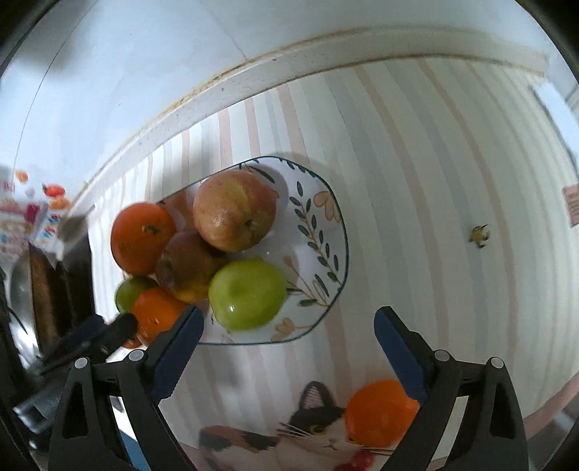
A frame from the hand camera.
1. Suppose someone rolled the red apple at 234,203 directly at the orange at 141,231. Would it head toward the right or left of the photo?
Left
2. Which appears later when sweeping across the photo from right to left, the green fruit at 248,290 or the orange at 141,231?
The orange
